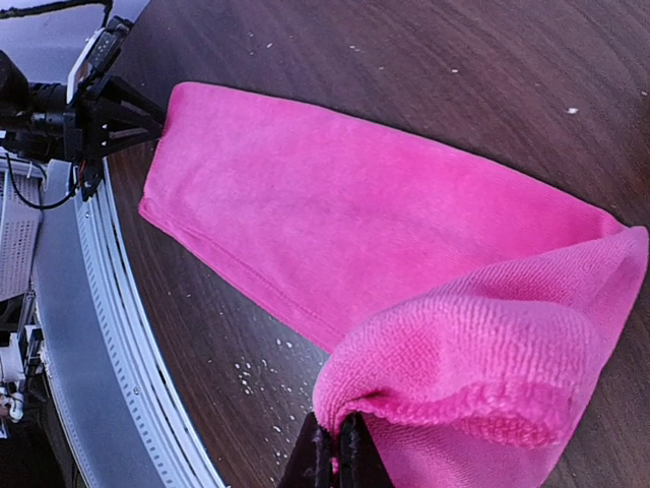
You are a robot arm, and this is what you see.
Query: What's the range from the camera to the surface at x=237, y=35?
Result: 11.8 inches
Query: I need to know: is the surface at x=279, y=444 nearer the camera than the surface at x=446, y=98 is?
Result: No
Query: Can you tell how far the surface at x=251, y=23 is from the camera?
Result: 11.5 inches
